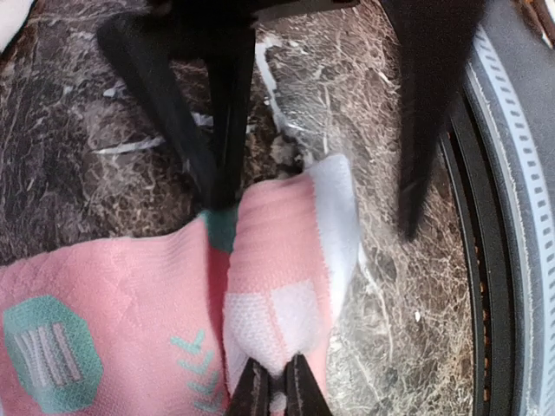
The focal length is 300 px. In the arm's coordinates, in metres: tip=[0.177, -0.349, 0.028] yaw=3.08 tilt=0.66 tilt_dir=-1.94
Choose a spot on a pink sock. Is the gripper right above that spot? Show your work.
Pink sock: pixel (113, 324)
Spot straight below the gripper: (277, 367)
Error right in the picture ≈ -0.059 m
Error up in the picture ≈ 0.012 m
Picture right, in the arm's axes = (cos(yaw), sin(yaw)) = (cos(3.08), sin(3.08)) = (-0.998, 0.062)
Picture up, in the arm's axes = (-sin(yaw), cos(yaw)) = (-0.062, -0.998)
Move = error right * picture right + error up * picture up = -0.059 * (-0.998, 0.062) + 0.012 * (-0.062, -0.998) = (0.058, -0.016) m
Target = tip + move = (0.177, -0.349) + (0.058, -0.016) = (0.235, -0.365) m
Length of the move = sqrt(0.058^2 + (-0.016)^2) = 0.060 m
Lined up (within 0.02 m)? 0.060 >= 0.02, so no
